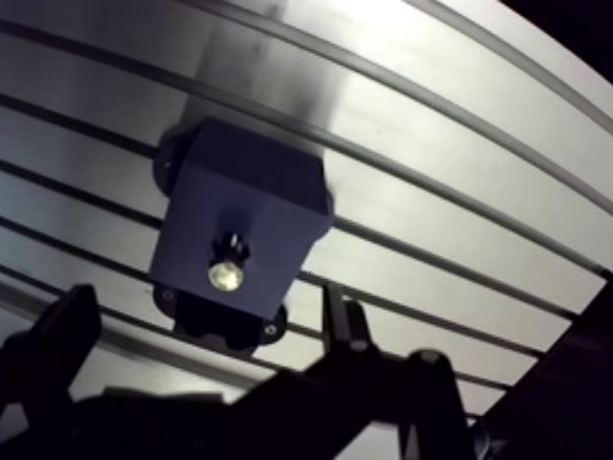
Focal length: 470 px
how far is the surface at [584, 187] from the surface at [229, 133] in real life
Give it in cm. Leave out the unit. 25.2
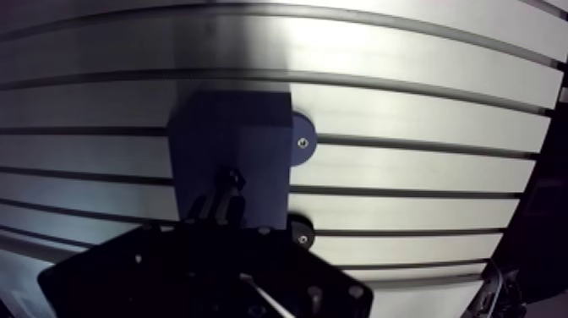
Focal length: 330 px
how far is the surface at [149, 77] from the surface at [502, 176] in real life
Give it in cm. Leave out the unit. 34.5
